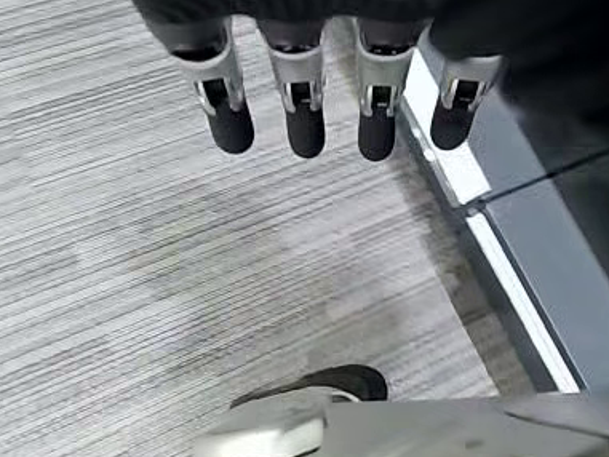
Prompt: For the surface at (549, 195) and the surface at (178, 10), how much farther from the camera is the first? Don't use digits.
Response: forty-three centimetres

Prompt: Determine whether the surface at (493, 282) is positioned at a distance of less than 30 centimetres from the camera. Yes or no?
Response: no

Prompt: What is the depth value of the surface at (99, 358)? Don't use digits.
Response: sixty-two centimetres

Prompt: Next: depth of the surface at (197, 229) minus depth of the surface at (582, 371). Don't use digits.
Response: twenty-two centimetres

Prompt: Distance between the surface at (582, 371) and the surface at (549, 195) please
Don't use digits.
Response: nineteen centimetres

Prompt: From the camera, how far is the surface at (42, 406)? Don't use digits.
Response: sixty-one centimetres

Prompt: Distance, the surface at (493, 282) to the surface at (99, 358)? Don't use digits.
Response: forty-six centimetres

